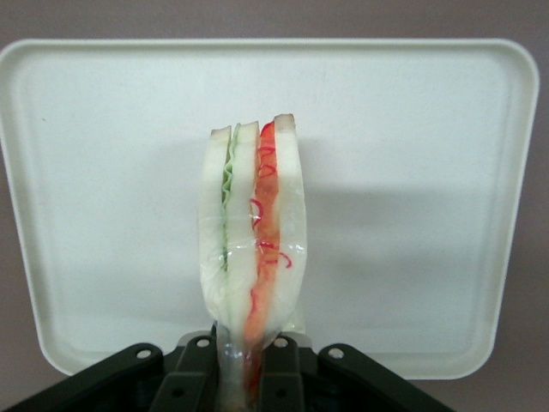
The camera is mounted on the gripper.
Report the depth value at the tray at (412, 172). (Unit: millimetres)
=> 254 mm.
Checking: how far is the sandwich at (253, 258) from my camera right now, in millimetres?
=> 129 mm.
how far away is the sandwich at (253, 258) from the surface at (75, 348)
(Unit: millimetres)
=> 255 mm.
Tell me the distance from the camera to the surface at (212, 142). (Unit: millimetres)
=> 162 mm.
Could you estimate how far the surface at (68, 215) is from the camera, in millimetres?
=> 264 mm.
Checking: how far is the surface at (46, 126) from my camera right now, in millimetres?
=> 248 mm.
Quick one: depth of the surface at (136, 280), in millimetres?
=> 277 mm.
